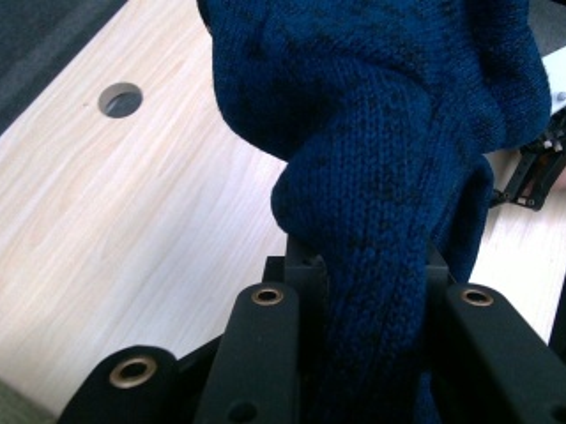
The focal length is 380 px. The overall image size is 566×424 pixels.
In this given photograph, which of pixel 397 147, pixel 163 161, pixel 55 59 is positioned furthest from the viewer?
pixel 55 59

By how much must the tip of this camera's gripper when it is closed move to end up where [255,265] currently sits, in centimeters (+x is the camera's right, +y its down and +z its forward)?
(-4.6, 4.6, 26.7)

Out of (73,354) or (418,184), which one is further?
(73,354)

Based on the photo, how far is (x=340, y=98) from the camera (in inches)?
3.35

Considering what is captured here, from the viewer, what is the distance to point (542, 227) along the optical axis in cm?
38.2

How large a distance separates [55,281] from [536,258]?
1.559 feet

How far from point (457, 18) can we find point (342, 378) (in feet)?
0.29

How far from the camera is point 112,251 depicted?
1.276ft

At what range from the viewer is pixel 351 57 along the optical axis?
0.09 metres

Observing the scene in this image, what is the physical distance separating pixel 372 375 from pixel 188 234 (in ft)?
1.11

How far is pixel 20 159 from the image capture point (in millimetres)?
431

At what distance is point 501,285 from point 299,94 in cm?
35.9

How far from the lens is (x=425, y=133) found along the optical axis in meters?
0.09

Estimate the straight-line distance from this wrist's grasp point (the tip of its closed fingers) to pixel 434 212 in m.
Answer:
0.03

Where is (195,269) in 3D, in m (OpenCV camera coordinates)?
(-0.084, 0.056, 0.379)

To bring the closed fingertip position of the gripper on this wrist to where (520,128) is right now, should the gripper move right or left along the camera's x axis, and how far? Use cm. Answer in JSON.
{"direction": "right", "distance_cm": 5.3}

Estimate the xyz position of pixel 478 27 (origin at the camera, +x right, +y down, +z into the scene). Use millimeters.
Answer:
(50, -48, 94)

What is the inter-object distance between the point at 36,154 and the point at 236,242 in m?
0.24

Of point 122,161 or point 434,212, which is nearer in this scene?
point 434,212

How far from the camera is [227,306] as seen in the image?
1.199 feet

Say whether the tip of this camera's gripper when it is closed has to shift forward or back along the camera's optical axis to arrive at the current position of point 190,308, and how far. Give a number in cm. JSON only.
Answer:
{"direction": "forward", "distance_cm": 25.5}

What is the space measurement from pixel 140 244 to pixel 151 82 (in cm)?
20.0

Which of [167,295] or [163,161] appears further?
[163,161]

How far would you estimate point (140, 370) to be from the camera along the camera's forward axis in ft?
0.21

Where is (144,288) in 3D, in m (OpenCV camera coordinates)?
(-0.131, 0.073, 0.375)

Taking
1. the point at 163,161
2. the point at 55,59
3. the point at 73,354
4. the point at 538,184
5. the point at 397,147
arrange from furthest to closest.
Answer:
the point at 55,59 → the point at 163,161 → the point at 73,354 → the point at 538,184 → the point at 397,147

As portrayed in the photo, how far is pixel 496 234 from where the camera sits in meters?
0.38
